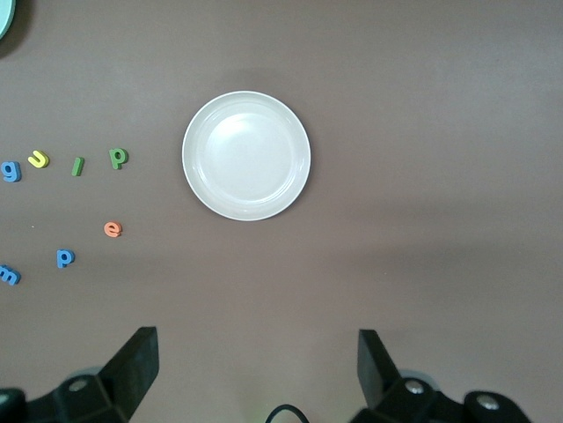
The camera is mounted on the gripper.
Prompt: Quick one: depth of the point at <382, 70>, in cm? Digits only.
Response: 51.8

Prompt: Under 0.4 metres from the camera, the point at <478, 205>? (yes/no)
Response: no

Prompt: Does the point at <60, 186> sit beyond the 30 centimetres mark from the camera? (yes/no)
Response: yes

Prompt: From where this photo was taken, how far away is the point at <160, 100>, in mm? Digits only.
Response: 533

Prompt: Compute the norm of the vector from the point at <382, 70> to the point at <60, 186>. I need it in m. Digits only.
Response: 0.556

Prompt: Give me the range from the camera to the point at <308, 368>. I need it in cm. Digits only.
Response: 63.1

